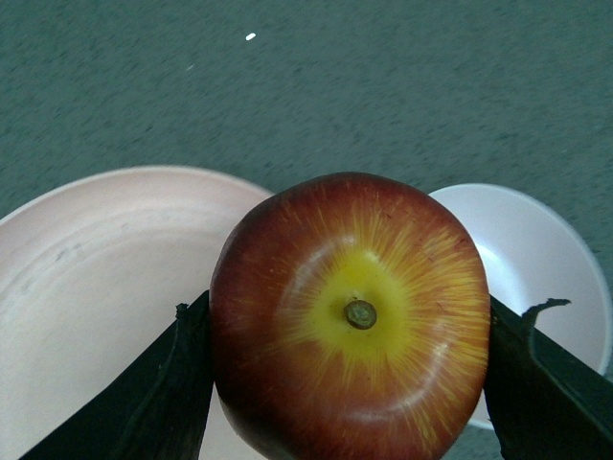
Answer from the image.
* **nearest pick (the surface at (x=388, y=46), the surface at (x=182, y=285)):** the surface at (x=182, y=285)
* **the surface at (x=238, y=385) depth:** 8.0 centimeters
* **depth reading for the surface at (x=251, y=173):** 24.5 centimeters
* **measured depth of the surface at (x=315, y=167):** 25.2 centimeters
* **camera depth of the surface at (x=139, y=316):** 20.4 centimeters
